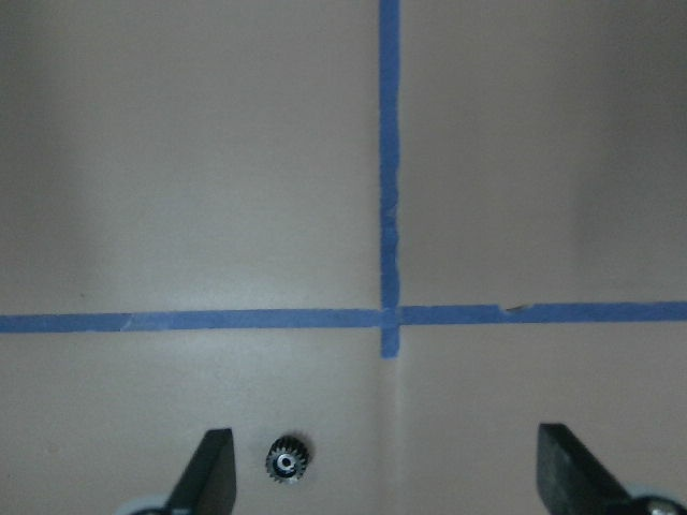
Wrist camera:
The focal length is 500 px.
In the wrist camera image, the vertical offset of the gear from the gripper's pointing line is 62 millimetres down.
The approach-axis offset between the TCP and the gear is 100 millimetres.
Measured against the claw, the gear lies left.
